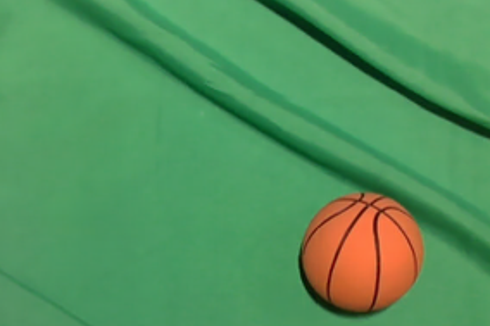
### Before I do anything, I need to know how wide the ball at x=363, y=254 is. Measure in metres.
0.059 metres

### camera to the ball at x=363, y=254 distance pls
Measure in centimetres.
36.9 centimetres

